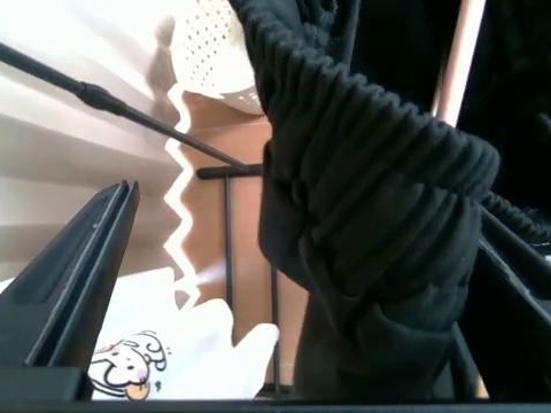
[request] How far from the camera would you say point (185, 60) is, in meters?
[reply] 1.137
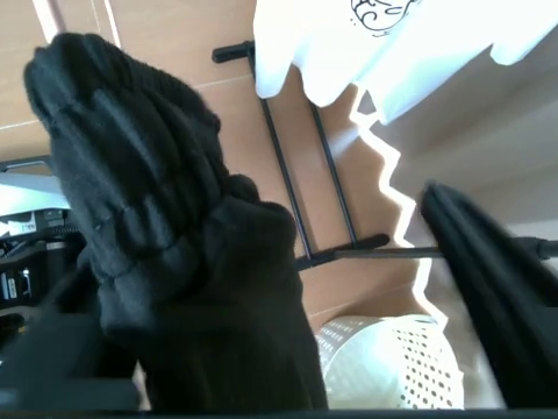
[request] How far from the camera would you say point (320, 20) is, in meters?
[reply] 0.716
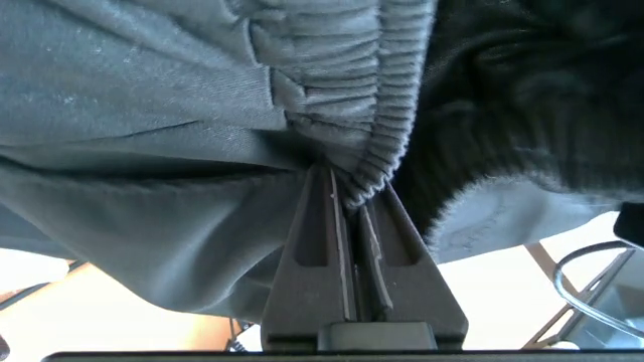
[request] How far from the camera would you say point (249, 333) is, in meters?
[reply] 0.809
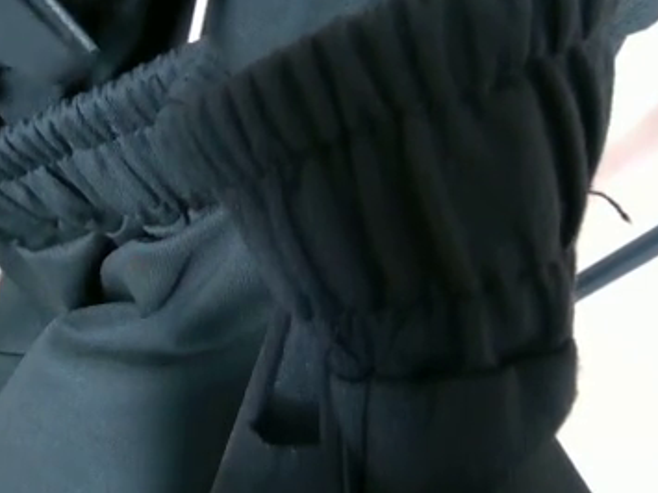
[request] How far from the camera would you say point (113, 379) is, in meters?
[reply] 0.145
